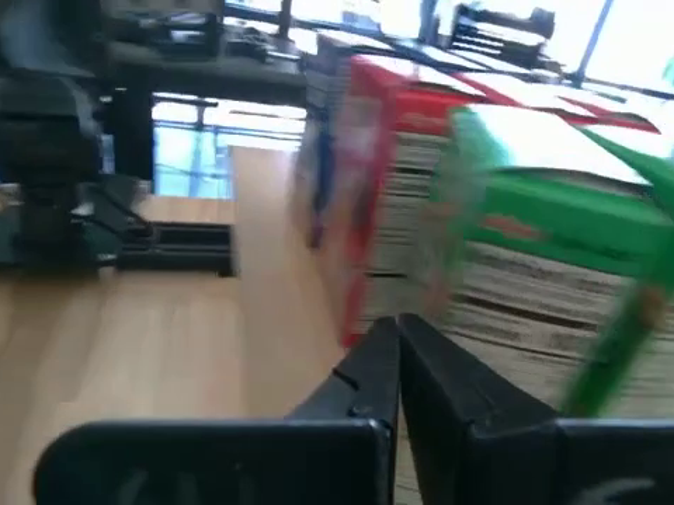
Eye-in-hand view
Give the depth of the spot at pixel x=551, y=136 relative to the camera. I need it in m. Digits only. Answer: 0.123
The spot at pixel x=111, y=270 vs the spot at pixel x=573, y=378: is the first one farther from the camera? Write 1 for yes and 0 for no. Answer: 1
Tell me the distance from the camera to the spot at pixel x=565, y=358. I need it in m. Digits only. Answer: 0.108
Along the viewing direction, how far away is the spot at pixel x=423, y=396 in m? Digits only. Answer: 0.079
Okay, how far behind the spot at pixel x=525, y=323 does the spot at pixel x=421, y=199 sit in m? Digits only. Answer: 0.078
